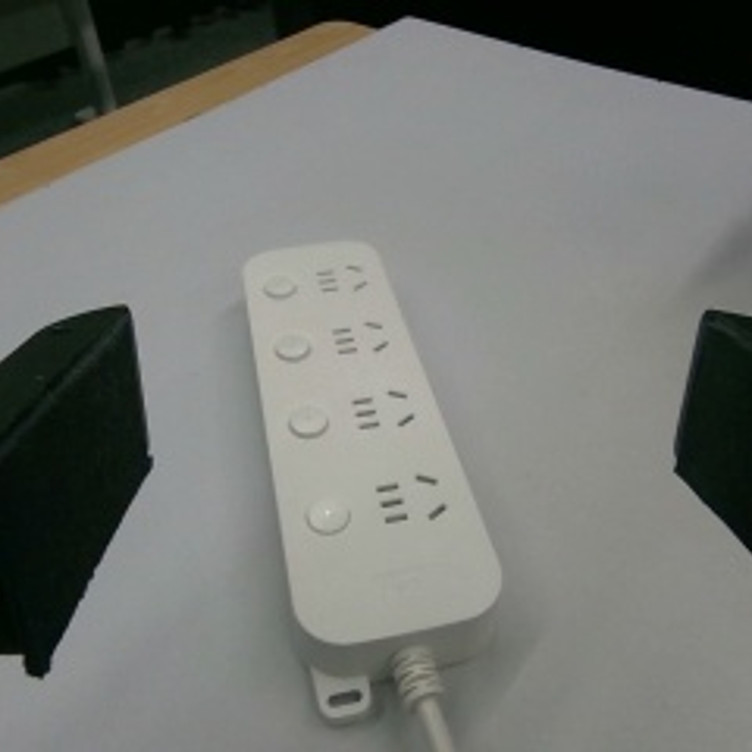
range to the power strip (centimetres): 22
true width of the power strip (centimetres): 7
